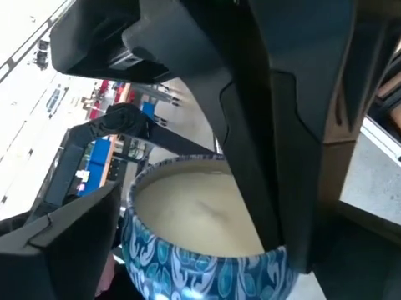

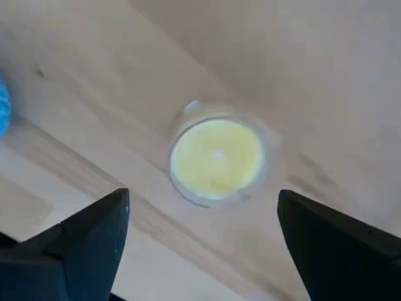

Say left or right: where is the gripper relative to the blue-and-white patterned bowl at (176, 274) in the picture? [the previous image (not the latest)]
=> right
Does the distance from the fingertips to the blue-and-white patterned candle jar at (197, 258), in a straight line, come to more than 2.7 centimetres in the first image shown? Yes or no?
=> yes
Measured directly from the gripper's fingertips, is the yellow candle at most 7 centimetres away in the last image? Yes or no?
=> yes
